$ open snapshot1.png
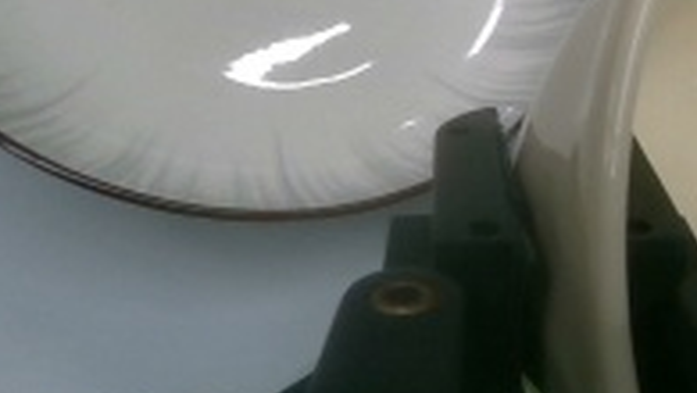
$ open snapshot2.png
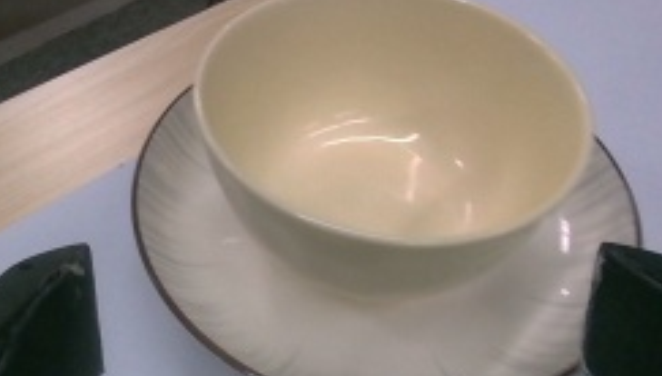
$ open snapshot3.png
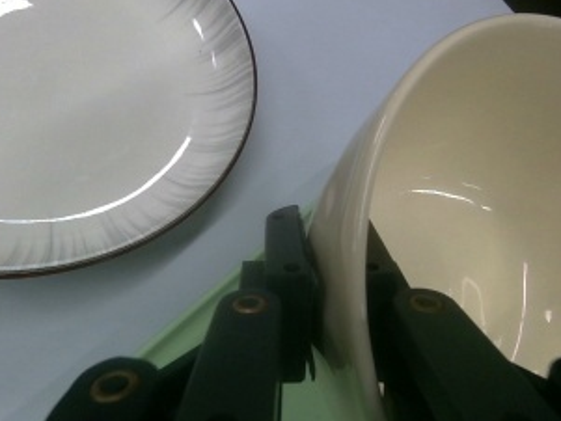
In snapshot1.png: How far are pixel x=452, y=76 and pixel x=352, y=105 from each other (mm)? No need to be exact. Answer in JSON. {"estimate_mm": 28}
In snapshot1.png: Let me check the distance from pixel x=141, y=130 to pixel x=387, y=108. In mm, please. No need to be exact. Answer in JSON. {"estimate_mm": 59}
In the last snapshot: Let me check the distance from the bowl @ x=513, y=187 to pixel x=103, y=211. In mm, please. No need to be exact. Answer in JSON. {"estimate_mm": 149}
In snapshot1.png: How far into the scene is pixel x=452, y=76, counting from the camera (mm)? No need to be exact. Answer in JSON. {"estimate_mm": 203}
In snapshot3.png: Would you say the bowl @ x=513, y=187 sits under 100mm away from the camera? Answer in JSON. {"estimate": false}
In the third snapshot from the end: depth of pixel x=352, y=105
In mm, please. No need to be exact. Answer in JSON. {"estimate_mm": 199}
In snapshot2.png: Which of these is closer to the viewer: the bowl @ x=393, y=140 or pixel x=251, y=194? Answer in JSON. {"estimate": "pixel x=251, y=194"}
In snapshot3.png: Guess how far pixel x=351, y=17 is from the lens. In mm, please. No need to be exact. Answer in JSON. {"estimate_mm": 262}
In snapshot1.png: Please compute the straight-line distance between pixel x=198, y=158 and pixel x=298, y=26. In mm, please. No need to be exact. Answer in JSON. {"estimate_mm": 47}
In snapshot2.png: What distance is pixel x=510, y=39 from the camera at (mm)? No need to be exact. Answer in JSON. {"estimate_mm": 211}
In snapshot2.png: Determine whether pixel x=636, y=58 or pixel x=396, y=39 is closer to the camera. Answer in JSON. {"estimate": "pixel x=396, y=39"}
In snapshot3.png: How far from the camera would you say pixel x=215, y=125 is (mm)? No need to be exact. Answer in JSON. {"estimate_mm": 182}
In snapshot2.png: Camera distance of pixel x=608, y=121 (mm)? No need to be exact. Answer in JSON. {"estimate_mm": 296}
